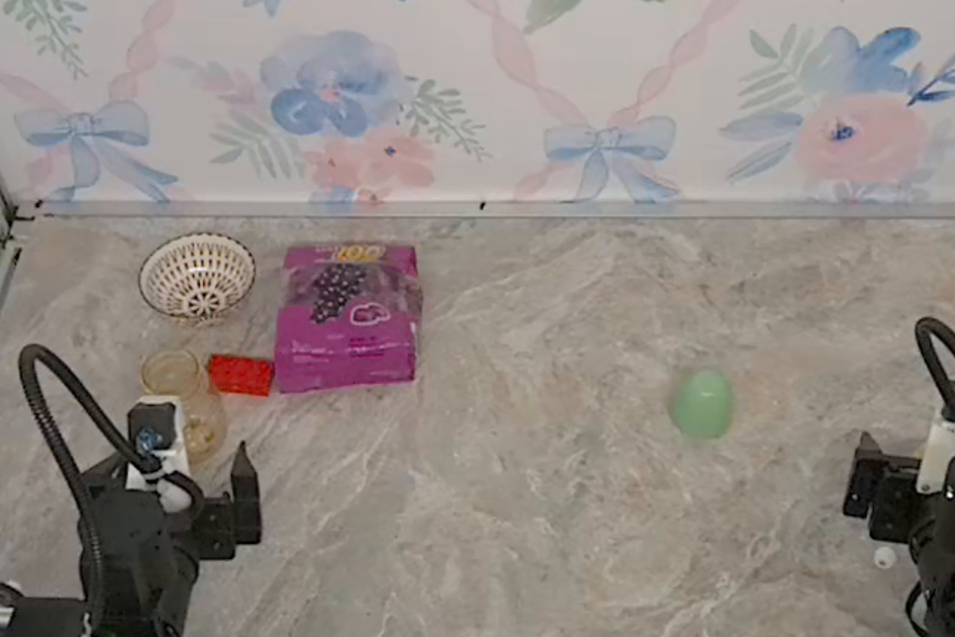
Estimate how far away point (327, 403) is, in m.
1.071
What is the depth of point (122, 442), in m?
0.784
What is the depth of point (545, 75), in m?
1.140
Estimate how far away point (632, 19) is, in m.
1.094
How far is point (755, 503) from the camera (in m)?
1.009
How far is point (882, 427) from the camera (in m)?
1.060
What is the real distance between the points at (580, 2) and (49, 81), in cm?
55.0
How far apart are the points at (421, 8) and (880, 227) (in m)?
0.567
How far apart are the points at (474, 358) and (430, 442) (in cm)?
11.2
